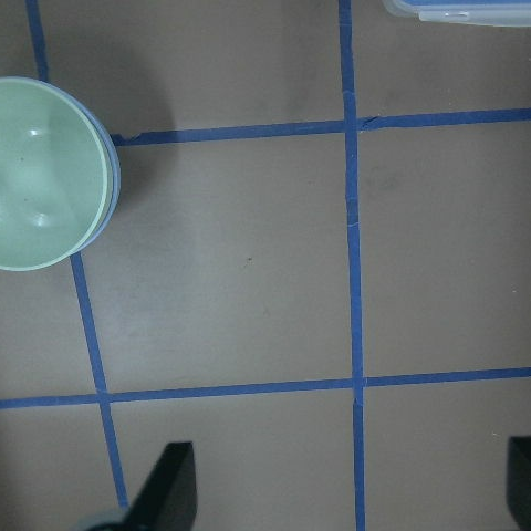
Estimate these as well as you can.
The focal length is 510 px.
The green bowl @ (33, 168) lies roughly thirty-eight centimetres from the fingertips.
